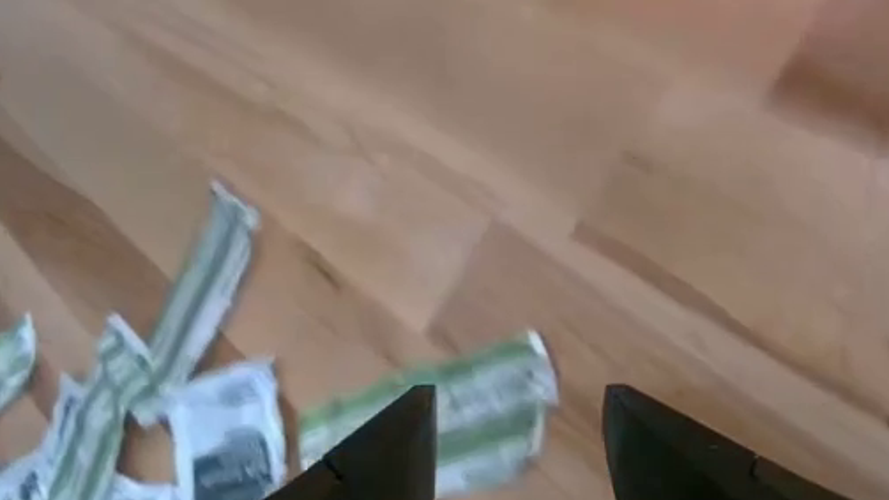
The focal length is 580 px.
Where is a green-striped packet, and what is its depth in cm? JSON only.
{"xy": [202, 292], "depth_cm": 20.7}
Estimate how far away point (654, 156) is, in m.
0.139
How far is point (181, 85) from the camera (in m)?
0.228
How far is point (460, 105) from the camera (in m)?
0.166
